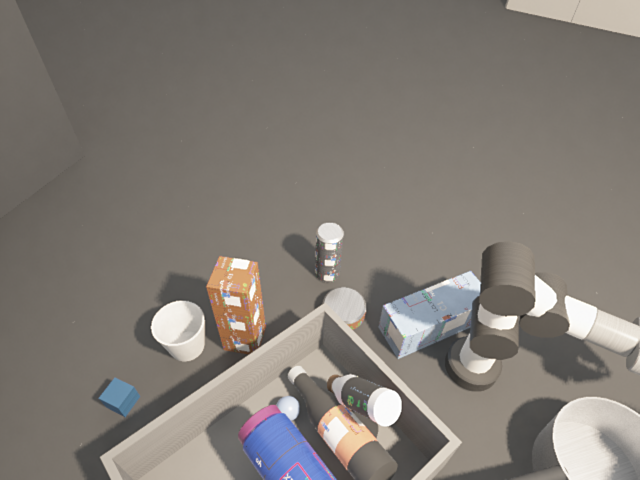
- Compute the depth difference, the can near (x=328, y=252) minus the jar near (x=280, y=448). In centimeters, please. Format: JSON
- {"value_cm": 27}
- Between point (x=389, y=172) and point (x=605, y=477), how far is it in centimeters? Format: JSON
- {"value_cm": 78}
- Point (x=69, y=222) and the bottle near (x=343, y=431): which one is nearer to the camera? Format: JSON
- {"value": "bottle near (x=343, y=431)"}
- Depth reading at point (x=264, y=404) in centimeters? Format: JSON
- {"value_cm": 81}
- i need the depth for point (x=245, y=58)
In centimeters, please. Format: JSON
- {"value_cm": 160}
